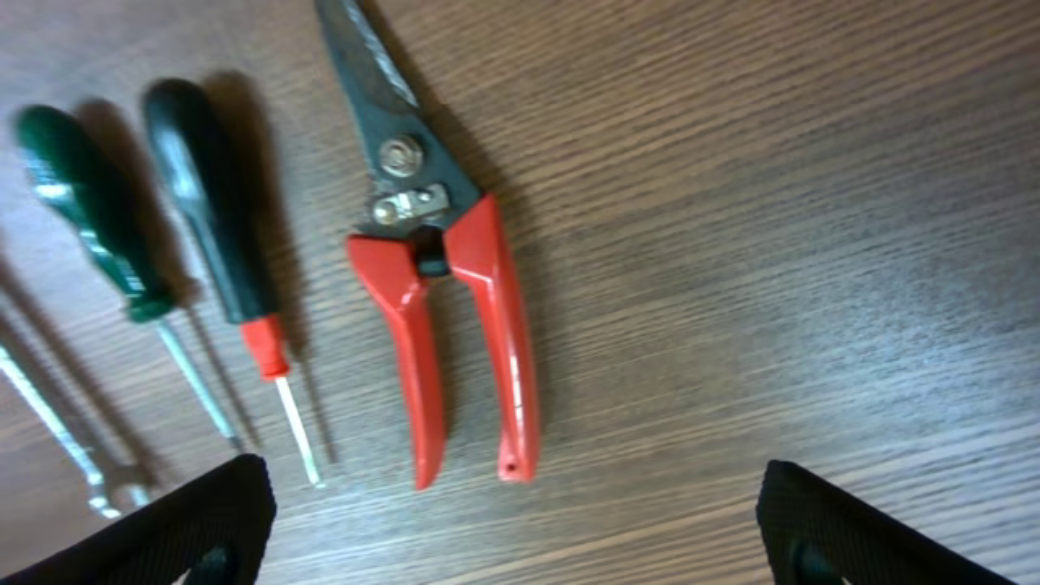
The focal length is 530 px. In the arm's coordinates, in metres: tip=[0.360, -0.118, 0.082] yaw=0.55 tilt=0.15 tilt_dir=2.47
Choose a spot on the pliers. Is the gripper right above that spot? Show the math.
Pliers: pixel (431, 236)
Spot straight below the gripper: (528, 328)
Gap right in the image ≈ -0.031 m
Gap up in the image ≈ 0.030 m
Image right, in the arm's axes = (cos(yaw), sin(yaw)) = (cos(0.55), sin(0.55)) = (0.853, 0.523)
Image up, in the arm's axes = (-sin(yaw), cos(yaw)) = (-0.523, 0.853)
Move = gap right × image right + gap up × image up = -0.031 × (0.853, 0.523) + 0.030 × (-0.523, 0.853) = (-0.042, 0.009) m
Target = tip + move = (0.360, -0.118) + (-0.042, 0.009) = (0.318, -0.109) m
Distance to move = √((-0.042)² + 0.009²) = 0.043 m
Lined up (within 0.02 m)? 0.043 ≥ 0.02, so no
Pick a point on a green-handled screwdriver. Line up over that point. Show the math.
Green-handled screwdriver: pixel (82, 184)
Spot straight below the gripper: (528, 328)
Gap right in the image ≈ -0.141 m
Gap up in the image ≈ 0.045 m
Image right, in the arm's axes = (cos(yaw), sin(yaw)) = (cos(0.55), sin(0.55)) = (0.853, 0.523)
Image up, in the arm's axes = (-sin(yaw), cos(yaw)) = (-0.523, 0.853)
Move = gap right × image right + gap up × image up = -0.141 × (0.853, 0.523) + 0.045 × (-0.523, 0.853) = (-0.144, -0.035) m
Target = tip + move = (0.360, -0.118) + (-0.144, -0.035) = (0.216, -0.153) m
Distance to move = √((-0.144)² + (-0.035)²) = 0.148 m
Already lined up (within 0.02 m)? 0.148 ≥ 0.02, so no
